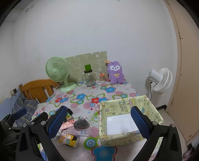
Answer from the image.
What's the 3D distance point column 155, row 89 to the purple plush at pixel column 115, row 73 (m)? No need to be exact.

0.45 m

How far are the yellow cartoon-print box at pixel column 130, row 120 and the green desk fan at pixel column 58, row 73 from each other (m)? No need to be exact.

0.56 m

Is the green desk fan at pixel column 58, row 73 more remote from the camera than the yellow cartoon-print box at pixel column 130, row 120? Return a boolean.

True

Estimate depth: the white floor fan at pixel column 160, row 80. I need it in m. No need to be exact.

0.57 m

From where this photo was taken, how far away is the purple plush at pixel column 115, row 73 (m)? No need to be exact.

0.63 m

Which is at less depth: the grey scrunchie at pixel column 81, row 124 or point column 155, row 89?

The grey scrunchie at pixel column 81, row 124

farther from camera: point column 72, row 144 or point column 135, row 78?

Point column 135, row 78

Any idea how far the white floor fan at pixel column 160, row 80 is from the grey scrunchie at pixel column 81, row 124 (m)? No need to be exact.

0.76 m

